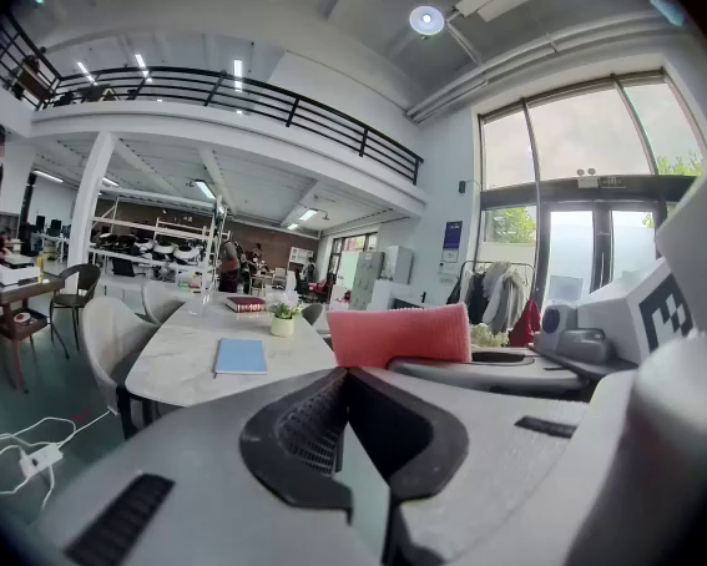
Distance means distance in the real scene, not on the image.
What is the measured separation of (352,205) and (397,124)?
2078mm

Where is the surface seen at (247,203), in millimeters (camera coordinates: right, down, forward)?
(-3052, -2290, 4717)

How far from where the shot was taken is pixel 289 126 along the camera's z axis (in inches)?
90.23

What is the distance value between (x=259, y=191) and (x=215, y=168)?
1.271 meters

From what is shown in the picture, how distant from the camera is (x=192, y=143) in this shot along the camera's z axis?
164.7 centimetres

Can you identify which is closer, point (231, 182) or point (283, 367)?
point (283, 367)

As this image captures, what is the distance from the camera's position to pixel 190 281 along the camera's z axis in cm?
247.1

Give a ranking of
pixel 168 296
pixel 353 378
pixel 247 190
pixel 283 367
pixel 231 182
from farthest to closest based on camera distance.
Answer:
pixel 247 190, pixel 231 182, pixel 168 296, pixel 283 367, pixel 353 378

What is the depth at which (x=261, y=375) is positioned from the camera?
1.548 ft

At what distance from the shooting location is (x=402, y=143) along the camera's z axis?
10.868ft

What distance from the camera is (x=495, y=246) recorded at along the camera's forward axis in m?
2.609

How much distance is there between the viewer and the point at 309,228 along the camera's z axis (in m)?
5.598

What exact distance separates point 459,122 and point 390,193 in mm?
2153

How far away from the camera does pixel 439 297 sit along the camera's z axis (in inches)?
115.73

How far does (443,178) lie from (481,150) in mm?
939

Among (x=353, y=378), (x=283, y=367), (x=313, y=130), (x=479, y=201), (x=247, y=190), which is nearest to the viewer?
(x=353, y=378)

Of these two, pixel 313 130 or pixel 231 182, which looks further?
pixel 231 182

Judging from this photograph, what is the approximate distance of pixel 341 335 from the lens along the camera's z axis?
13.1 centimetres

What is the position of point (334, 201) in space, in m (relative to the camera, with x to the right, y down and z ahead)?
(-0.427, -1.920, 4.174)

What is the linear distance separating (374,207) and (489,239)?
2.544 m

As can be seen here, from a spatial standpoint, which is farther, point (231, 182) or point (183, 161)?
point (231, 182)

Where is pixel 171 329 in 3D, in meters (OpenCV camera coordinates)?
(-0.675, 0.183, 0.521)

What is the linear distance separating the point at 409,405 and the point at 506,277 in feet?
8.432
